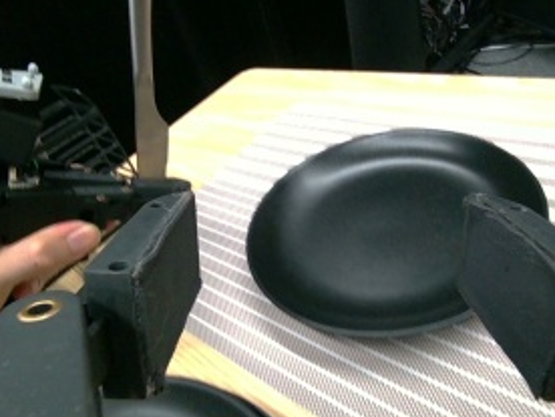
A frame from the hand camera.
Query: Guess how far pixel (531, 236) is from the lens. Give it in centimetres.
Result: Maybe 7.9 centimetres.
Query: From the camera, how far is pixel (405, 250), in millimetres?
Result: Pixel (405, 250) sits about 306 millimetres away.
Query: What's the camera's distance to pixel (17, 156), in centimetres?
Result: About 23.4 centimetres from the camera.
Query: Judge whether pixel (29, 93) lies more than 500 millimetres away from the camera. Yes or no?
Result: no
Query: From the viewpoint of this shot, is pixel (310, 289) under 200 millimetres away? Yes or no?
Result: no
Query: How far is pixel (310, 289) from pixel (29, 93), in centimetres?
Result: The distance is about 20.3 centimetres.
